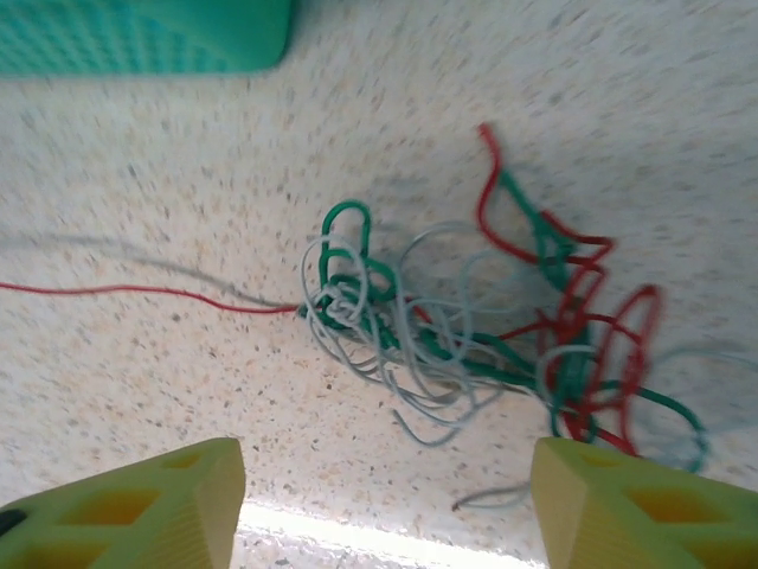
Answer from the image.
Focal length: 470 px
Q1. Estimate the left/right move needed to align the gripper with the teal basket near 49,36. Use m. Number only. Count right as positive.
A1. -0.122

Q2. Am I supposed to move up or down in my camera frame to point at the teal basket near 49,36?
A2. up

Q3. remaining end effector advance to the teal basket near 49,36, in m? Number only.
A3. 0.121

